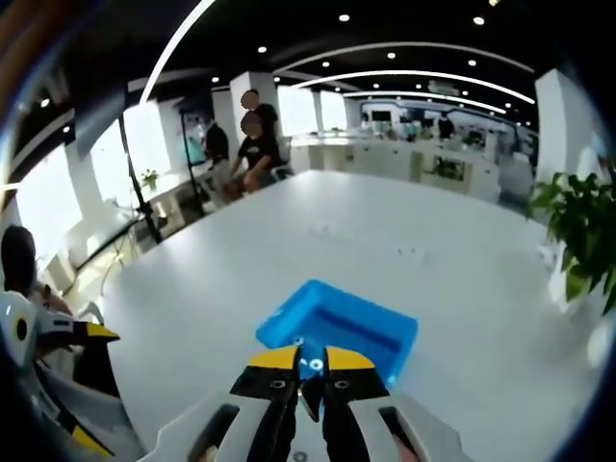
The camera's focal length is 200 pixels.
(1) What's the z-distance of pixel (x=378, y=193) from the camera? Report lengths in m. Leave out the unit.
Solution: 0.716
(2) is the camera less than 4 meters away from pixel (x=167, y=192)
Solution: yep
